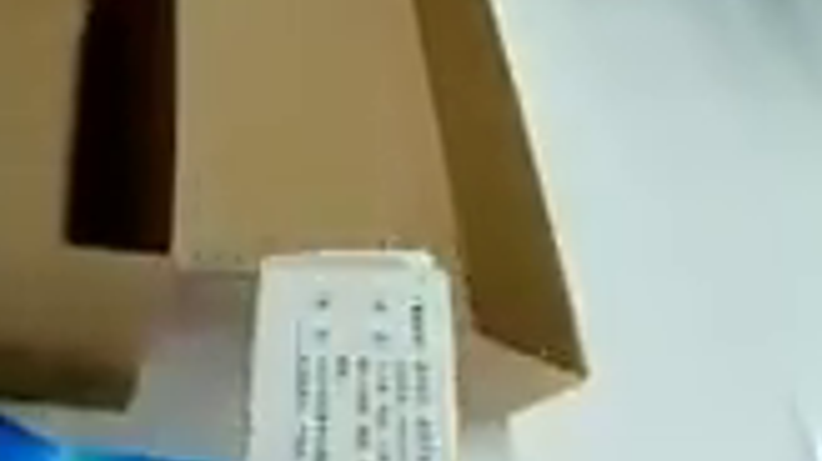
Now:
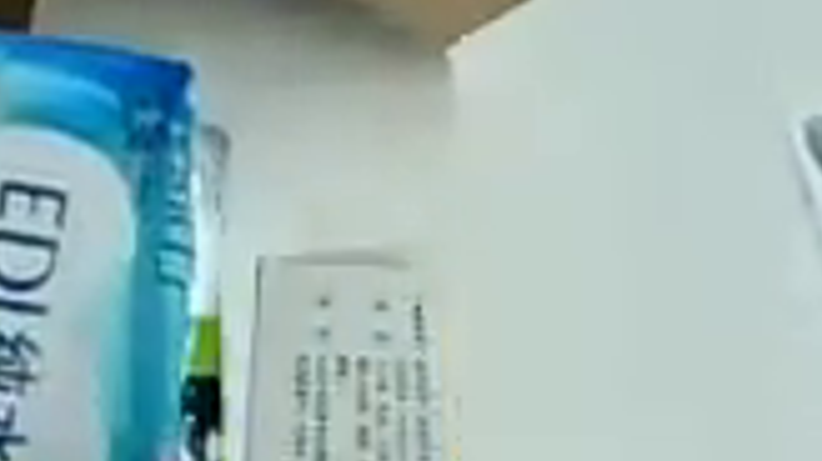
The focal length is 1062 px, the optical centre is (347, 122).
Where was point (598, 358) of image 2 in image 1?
out of view
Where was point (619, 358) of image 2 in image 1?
out of view
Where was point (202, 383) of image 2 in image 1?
out of view
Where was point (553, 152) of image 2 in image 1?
out of view
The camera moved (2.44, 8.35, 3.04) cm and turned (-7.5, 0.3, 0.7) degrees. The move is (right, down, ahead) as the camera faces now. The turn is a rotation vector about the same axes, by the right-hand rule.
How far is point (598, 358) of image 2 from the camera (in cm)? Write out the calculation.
Same point in image 1: out of view, so can't triangulate
Depth ~ 32.7 cm
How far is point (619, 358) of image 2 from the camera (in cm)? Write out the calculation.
Same point in image 1: out of view, so can't triangulate
Depth ~ 33.0 cm
